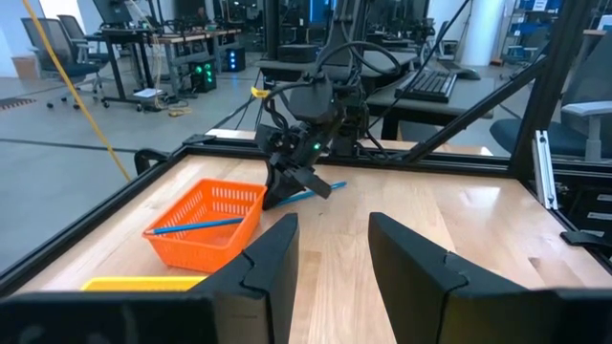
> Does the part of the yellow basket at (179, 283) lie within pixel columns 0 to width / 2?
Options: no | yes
yes
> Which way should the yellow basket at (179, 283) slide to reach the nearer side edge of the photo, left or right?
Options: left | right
left
